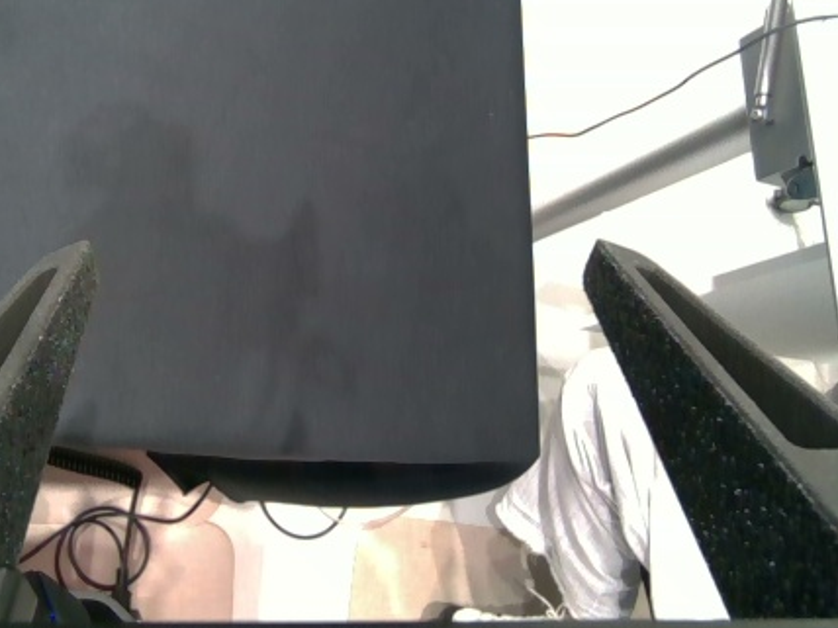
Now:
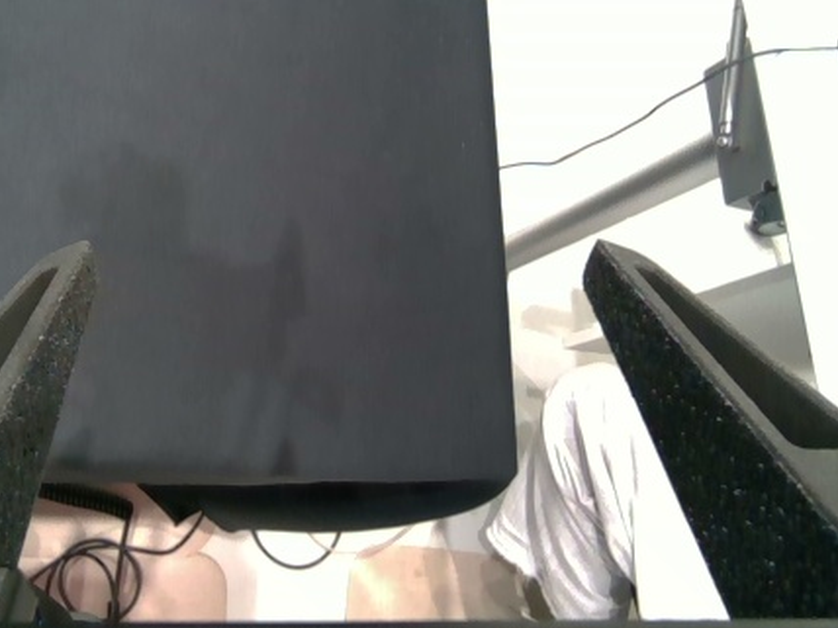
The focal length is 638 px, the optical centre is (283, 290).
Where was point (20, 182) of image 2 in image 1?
[28, 148]
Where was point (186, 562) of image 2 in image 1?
[195, 530]
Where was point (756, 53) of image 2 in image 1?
[799, 20]
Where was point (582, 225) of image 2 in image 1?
[609, 197]
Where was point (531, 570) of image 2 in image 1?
[540, 548]
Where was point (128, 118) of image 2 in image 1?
[141, 81]
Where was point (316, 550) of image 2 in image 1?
[323, 521]
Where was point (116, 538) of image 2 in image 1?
[125, 506]
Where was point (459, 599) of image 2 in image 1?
[464, 571]
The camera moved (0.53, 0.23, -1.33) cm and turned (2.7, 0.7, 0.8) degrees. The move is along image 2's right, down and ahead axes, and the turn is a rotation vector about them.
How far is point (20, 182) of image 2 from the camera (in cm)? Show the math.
Match in image 1: (28, 148)
Lens distortion: small
Corrected for the turn = (28, 148) rotated by (-2.7, -0.7, -0.8) degrees = (20, 182)
Disparity in x = 20 - 20 = 0 px, too small to triangulate
Estimated depth ≈ 32.0 cm
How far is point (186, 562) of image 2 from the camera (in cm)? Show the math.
Match in image 1: (195, 530)
Lens distortion: small
Corrected for the turn = (195, 530) rotated by (-2.7, -0.7, -0.8) degrees = (189, 567)
Disparity in y = 567 - 562 = 5 px, too small to triangulate
Estimated depth ≈ 101.3 cm
